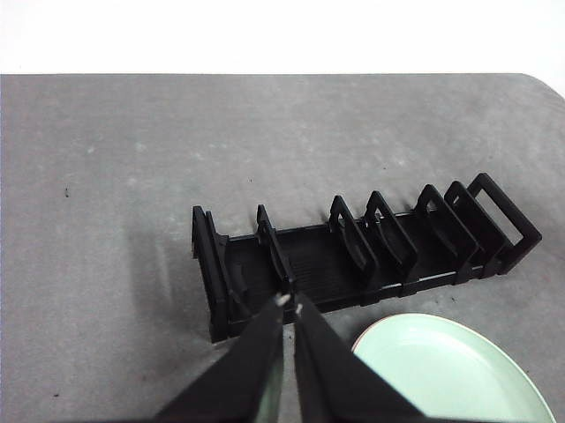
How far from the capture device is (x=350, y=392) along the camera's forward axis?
0.07 m

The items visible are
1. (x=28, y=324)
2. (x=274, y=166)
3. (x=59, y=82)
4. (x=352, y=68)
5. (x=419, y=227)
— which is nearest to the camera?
(x=28, y=324)

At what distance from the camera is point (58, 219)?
0.47 meters

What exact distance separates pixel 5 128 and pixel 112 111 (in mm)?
143

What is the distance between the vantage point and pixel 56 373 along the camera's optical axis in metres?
0.36

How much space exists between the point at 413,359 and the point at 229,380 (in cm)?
39.6

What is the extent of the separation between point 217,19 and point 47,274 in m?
0.49

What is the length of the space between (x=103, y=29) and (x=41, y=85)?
5.24 inches

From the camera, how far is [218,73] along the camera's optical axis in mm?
755

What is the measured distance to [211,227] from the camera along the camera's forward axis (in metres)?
0.41

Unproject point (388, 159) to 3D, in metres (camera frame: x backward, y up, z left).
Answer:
(-0.669, 0.087, -0.166)

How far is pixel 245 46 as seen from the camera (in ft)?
2.40

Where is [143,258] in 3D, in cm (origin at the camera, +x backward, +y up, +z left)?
(-45.7, -5.3, 16.5)

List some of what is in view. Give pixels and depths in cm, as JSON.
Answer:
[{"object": "green plate", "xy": [450, 371], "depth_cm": 42.4}, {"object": "black dish rack", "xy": [352, 256], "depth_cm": 47.8}, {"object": "counter", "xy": [106, 175], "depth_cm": 53.3}]

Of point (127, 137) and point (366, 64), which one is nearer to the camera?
point (127, 137)

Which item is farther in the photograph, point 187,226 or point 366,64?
point 366,64

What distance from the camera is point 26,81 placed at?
25.06 inches

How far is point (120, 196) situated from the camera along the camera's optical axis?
0.51m
